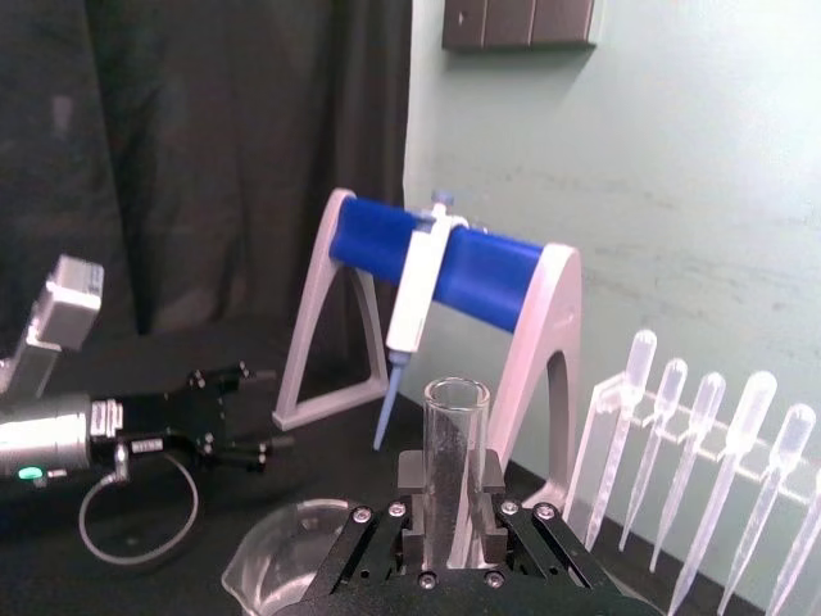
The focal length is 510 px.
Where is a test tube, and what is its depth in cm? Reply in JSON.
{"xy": [466, 461], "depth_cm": 14.2}
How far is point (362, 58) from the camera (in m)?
0.834
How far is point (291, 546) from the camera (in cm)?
32.1
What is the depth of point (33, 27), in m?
0.587
